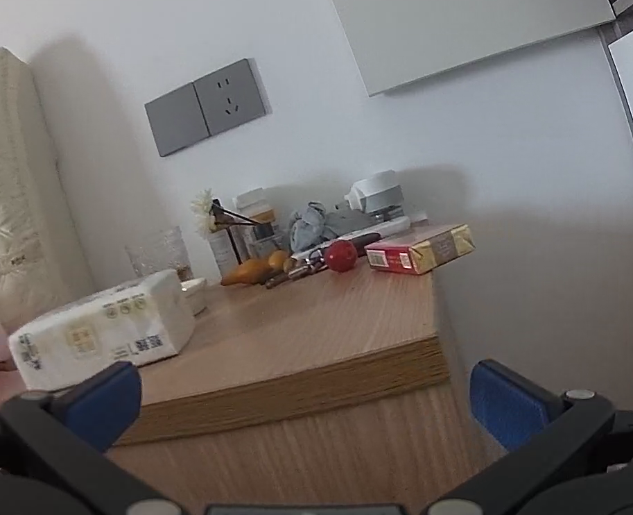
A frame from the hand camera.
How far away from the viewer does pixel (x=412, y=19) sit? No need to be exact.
23 in.
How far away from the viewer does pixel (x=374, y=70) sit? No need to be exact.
24 in.
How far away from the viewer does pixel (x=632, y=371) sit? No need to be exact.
25 in.
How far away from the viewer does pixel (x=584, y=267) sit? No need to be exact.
25 in.
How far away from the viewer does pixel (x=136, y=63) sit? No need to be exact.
28 in.
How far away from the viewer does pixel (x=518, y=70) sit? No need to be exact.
24 in.
